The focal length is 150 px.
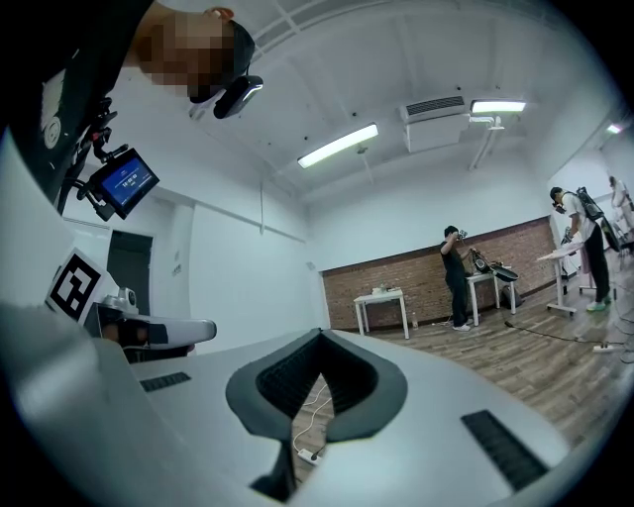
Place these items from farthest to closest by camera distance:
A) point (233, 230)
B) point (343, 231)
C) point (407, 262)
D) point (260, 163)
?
point (343, 231) → point (407, 262) → point (260, 163) → point (233, 230)

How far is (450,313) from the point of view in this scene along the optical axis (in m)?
2.17

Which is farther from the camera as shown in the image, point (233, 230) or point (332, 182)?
point (332, 182)

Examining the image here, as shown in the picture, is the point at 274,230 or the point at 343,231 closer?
the point at 274,230

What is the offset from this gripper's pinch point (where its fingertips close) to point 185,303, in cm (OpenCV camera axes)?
(-136.5, 41.8, 107.0)

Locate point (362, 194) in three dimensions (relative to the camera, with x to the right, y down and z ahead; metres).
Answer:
(0.925, -1.388, 3.072)

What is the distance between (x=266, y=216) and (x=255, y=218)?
0.900 feet

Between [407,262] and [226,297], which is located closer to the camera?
[226,297]

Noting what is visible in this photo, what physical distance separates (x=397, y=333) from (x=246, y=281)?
8.881ft

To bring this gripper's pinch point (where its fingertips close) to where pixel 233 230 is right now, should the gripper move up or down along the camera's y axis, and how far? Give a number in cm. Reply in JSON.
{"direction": "up", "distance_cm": 42.0}

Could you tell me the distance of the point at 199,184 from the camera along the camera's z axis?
1433 millimetres

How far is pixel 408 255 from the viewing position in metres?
2.67

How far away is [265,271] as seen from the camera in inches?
87.21

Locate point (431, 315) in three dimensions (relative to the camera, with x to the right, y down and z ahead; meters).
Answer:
(2.120, 1.107, 2.344)

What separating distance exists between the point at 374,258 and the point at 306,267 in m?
1.46

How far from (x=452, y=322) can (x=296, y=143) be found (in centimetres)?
423.1

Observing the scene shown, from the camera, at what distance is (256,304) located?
1.91 meters

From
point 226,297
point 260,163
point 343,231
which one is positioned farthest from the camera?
point 343,231

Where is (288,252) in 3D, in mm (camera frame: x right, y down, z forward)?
(-602, -102, 2808)

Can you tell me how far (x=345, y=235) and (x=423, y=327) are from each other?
242.5 centimetres

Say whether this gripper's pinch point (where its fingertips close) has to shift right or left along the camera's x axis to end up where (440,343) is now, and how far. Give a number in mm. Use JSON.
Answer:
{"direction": "right", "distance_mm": 1669}

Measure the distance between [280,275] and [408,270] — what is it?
240.2cm

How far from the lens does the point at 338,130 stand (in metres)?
2.02

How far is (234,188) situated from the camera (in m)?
1.90

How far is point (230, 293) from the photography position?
1611 millimetres

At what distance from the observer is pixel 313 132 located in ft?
6.56

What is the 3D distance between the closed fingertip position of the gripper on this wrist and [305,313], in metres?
2.97
